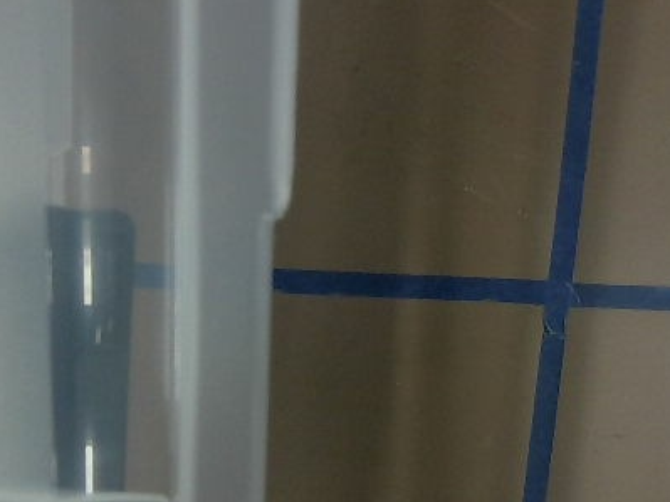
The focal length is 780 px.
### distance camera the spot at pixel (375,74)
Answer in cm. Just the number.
29.4

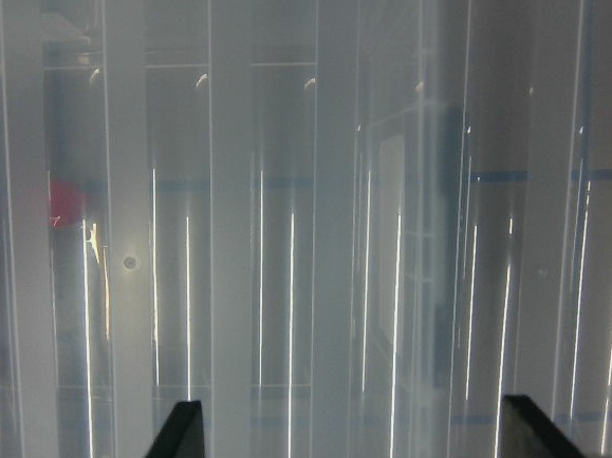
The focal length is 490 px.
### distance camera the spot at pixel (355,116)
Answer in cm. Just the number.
45.0

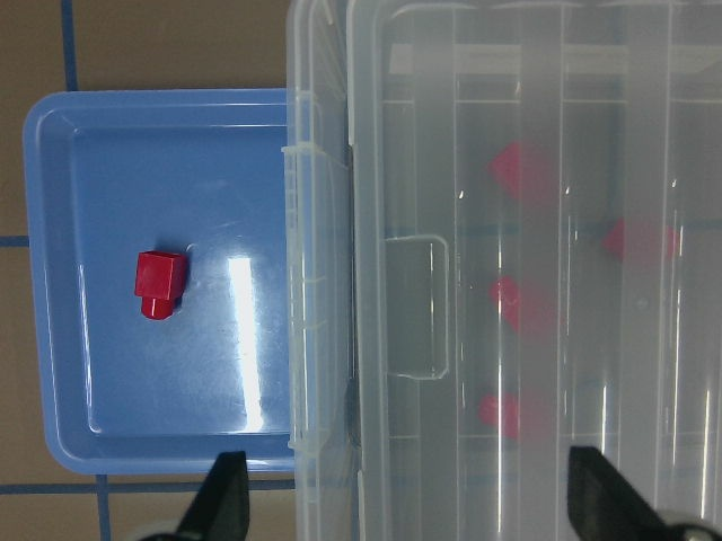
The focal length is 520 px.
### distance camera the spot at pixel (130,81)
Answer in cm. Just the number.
46.0

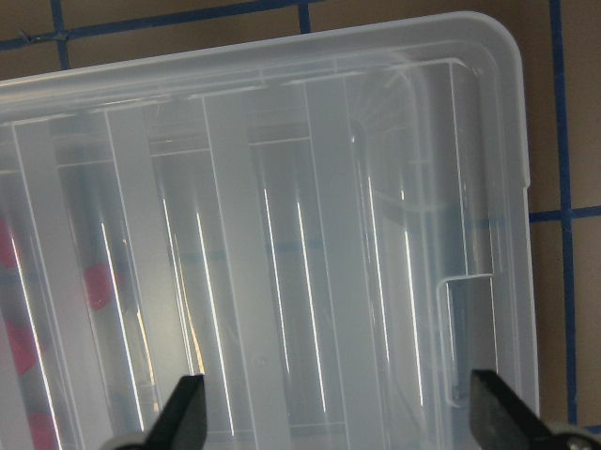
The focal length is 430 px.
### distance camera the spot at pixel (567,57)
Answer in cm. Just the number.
41.4

